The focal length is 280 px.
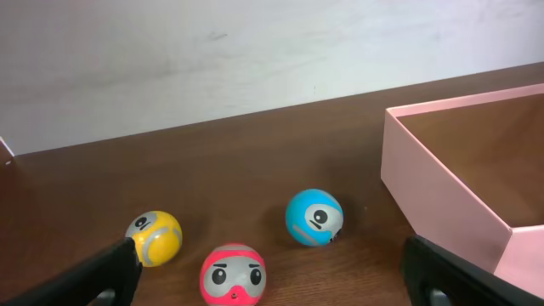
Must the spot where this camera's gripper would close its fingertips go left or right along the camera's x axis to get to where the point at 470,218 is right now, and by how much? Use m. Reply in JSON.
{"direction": "right", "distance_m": 0.141}

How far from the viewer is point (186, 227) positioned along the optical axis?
0.349 m

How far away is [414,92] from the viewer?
57.9cm

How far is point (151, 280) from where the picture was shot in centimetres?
28.9

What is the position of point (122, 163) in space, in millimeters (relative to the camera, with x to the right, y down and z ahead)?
(-280, 19, 512)

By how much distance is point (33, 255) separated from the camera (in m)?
0.348

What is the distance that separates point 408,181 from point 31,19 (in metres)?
0.667

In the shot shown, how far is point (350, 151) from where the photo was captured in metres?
0.434

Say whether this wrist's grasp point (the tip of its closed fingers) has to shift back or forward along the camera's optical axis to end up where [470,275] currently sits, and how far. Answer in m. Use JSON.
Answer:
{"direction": "back", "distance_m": 0.030}

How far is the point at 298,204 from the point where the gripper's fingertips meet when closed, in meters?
0.184

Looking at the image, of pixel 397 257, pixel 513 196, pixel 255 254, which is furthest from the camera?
pixel 513 196

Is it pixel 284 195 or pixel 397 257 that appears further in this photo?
pixel 284 195

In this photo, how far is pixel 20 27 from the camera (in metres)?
0.496

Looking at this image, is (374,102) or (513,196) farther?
(374,102)

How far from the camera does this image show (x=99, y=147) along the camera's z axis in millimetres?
588

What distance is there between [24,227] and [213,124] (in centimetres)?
35.1

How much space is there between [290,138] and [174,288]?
0.301 m

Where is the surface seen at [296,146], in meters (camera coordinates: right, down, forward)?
(0.039, -0.012, 0.472)

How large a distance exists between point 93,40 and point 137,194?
0.318m

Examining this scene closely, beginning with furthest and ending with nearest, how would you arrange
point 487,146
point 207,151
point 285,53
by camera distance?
point 285,53
point 207,151
point 487,146

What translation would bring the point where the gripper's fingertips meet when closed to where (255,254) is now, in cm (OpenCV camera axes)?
(-1.5, 5.5, 14.7)

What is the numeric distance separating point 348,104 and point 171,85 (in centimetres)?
37.0

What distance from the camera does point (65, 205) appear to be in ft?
1.403

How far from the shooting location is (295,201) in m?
0.283

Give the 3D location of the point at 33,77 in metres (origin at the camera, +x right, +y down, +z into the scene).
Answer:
(-0.474, -0.150, 0.540)

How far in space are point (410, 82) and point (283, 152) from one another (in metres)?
0.362

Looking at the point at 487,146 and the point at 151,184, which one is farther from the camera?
the point at 151,184
